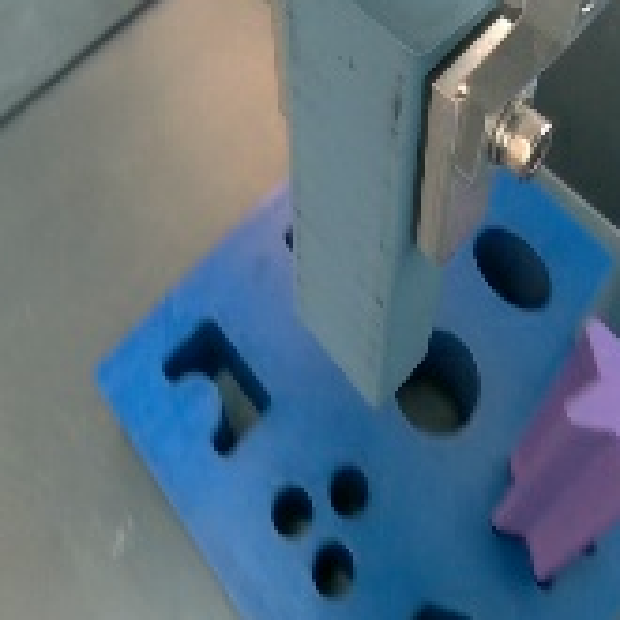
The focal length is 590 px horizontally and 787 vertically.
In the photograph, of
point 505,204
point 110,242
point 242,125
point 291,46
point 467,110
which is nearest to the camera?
point 467,110

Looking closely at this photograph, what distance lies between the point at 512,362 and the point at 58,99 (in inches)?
13.55

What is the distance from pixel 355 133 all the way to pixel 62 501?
0.266m

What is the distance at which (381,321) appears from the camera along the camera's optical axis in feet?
0.516

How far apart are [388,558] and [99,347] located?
7.80 inches

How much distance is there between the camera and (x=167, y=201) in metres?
0.393

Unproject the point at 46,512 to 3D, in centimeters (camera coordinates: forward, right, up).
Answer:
(32.4, -13.9, -8.0)

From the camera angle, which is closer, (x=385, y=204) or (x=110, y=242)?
(x=385, y=204)

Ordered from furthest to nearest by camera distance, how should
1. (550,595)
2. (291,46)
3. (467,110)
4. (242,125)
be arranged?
(242,125), (550,595), (291,46), (467,110)

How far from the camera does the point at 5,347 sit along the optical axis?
360mm

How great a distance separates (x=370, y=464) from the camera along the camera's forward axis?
273mm

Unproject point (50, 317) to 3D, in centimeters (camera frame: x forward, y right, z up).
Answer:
(36.6, -15.7, -0.3)

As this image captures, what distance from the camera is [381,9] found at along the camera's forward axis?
0.349ft

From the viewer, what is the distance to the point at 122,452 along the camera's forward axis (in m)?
0.333

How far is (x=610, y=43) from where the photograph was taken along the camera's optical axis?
1.079 feet

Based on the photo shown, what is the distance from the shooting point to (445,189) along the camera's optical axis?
117mm

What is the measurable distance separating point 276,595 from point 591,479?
0.441 feet

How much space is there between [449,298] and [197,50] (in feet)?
0.837

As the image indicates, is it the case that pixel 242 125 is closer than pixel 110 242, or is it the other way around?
pixel 110 242

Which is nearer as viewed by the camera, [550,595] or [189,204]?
[550,595]

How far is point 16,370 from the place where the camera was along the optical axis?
1.162 feet

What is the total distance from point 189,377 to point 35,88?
0.243m

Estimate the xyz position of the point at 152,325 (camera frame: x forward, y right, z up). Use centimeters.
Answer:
(30.4, -8.0, -0.5)
